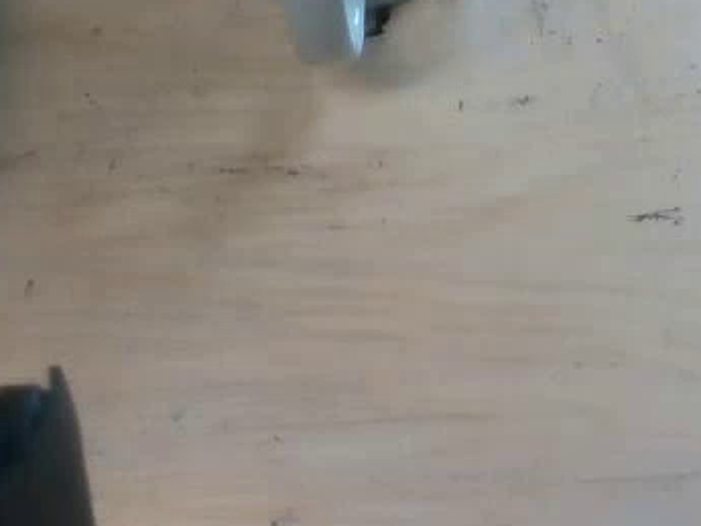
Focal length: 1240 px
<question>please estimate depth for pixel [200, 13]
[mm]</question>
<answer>about 378 millimetres</answer>
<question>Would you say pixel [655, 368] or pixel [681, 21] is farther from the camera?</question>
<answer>pixel [681, 21]</answer>
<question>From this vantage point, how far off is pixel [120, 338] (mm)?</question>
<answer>about 322 millimetres</answer>
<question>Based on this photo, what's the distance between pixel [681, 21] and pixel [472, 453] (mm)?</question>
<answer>about 144 millimetres</answer>
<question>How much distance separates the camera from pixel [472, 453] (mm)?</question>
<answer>about 290 millimetres</answer>
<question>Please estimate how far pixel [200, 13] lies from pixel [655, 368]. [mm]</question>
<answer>about 177 millimetres</answer>
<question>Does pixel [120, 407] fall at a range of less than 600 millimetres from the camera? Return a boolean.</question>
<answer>true</answer>
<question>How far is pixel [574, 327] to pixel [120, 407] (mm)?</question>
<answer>about 112 millimetres</answer>
